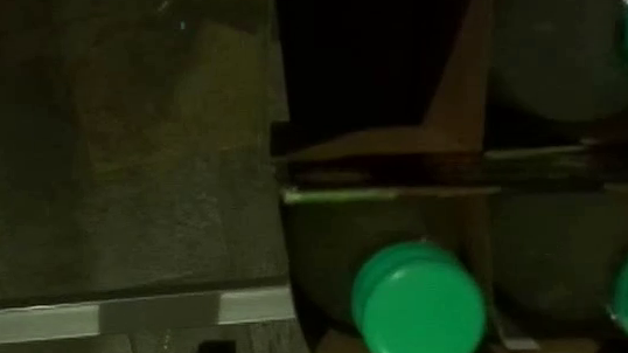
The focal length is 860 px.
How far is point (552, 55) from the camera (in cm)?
19.9
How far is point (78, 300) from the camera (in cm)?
36.1
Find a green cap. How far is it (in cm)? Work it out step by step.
Position in the image: (416, 295)
Edge pixels: (363, 336), (474, 281)
Apparent size = sqrt((474 - 363)**2 + (336 - 281)**2) = 124 px
Real size ~ 2.4 cm
Depth = focal length * real size / apparent size = 860 * 2.4 / 124 = 16.6 cm
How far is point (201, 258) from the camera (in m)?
1.12
